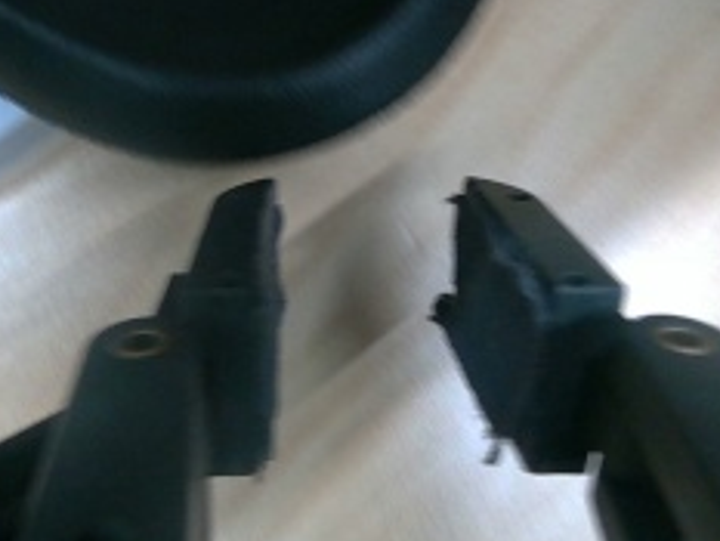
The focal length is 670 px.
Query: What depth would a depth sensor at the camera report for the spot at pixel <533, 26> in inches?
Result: 5.3
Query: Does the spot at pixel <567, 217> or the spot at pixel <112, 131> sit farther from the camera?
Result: spot at pixel <567, 217>
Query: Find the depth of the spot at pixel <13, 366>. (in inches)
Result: 4.8
